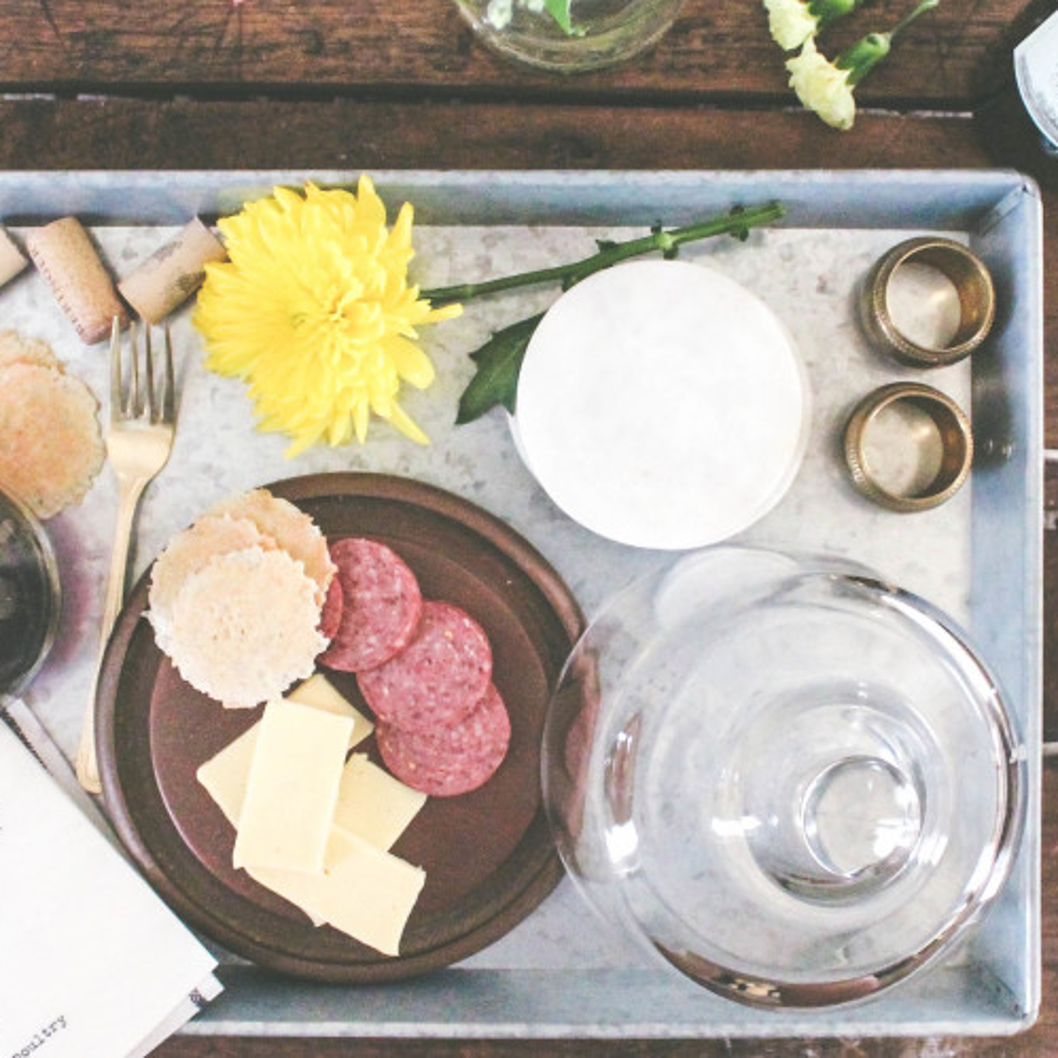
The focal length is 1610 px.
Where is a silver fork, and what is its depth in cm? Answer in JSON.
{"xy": [132, 473], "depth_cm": 61.1}
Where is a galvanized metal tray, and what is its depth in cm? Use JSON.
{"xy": [482, 467], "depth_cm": 62.0}
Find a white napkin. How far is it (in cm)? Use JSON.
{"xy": [9, 885], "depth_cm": 58.8}
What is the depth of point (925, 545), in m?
0.618
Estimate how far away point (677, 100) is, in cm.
65.3
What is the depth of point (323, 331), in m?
0.547
